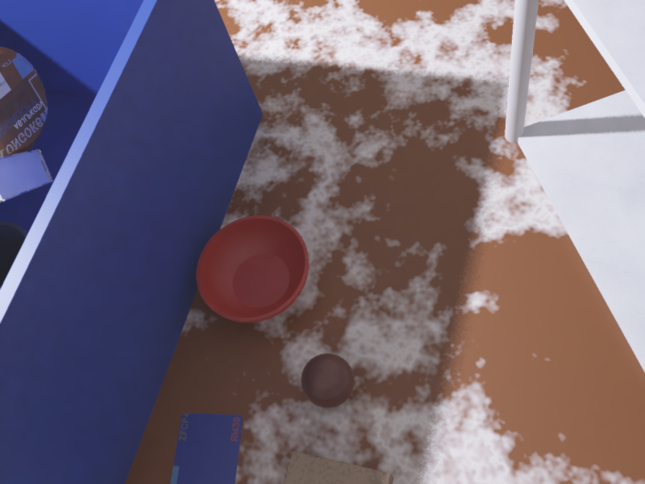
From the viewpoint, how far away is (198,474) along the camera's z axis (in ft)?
1.848

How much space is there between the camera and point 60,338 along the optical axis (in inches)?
18.05

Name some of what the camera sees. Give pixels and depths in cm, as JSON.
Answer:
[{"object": "ball", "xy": [327, 380], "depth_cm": 53.6}, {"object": "bowl", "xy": [252, 269], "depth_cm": 63.5}]

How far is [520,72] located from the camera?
0.560 metres

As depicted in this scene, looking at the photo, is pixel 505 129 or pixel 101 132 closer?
pixel 101 132

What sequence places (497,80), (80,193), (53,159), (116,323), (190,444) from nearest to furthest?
(80,193) → (116,323) → (190,444) → (497,80) → (53,159)

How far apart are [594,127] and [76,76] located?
52.0 centimetres

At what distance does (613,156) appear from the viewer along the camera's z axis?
0.614m

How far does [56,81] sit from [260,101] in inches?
8.88

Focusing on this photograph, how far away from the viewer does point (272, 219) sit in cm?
62.0

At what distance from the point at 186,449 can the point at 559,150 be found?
0.415 metres

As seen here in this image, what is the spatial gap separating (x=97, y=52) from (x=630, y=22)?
486 millimetres

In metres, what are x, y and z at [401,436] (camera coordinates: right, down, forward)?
(0.062, 0.152, 0.548)

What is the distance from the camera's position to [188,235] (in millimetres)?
606

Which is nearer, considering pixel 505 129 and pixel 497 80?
pixel 505 129

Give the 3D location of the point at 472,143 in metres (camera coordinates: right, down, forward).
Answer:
(0.141, -0.093, 0.656)

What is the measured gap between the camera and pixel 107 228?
48.9cm

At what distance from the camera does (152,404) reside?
0.595 metres
